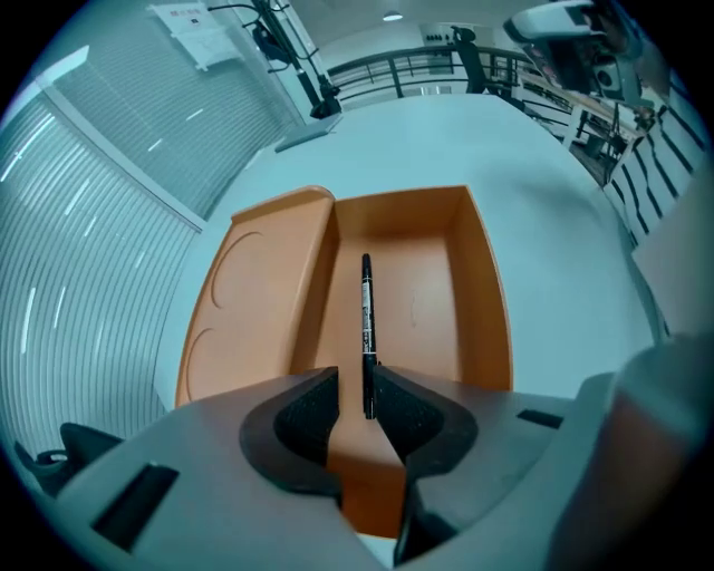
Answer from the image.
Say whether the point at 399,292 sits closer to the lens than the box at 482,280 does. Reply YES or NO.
NO
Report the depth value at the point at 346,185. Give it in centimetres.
25.1
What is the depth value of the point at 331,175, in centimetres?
28.0
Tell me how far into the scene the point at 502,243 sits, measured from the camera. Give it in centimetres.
13.7
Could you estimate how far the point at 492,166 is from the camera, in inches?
6.9
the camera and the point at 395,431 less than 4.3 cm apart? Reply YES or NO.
NO
